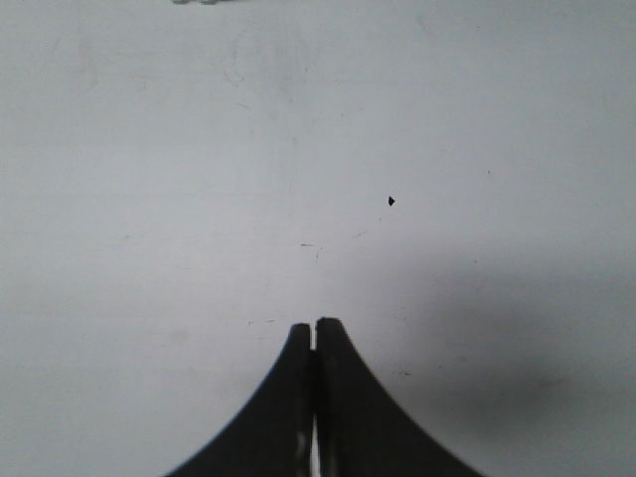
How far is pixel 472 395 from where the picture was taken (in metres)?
0.287

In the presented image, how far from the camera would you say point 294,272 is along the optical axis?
0.971 ft

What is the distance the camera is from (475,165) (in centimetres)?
29.8

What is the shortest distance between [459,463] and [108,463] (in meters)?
0.287

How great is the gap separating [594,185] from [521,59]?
8.9cm

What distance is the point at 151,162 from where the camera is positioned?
0.303 meters

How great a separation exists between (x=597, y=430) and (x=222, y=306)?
9.04 inches

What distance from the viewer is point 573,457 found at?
0.283 meters

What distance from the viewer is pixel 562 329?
28.9cm

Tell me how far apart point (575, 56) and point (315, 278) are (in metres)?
0.210

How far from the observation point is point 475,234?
0.967ft

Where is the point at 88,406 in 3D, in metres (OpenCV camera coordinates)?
(-0.133, 0.106, 0.292)

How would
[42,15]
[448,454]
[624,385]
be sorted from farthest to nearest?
[42,15]
[624,385]
[448,454]

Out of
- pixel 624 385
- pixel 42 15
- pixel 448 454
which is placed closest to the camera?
pixel 448 454

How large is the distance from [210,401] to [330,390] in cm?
22.9

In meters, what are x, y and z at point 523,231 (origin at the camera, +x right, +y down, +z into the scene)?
(0.125, 0.002, 0.295)

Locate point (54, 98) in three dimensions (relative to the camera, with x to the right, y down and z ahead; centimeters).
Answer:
(-16.2, -8.0, 30.7)

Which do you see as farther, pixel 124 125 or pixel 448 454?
pixel 124 125

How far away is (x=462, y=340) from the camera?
0.951ft

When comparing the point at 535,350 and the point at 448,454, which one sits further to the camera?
the point at 535,350

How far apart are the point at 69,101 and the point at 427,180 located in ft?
0.746

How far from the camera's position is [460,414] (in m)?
0.286
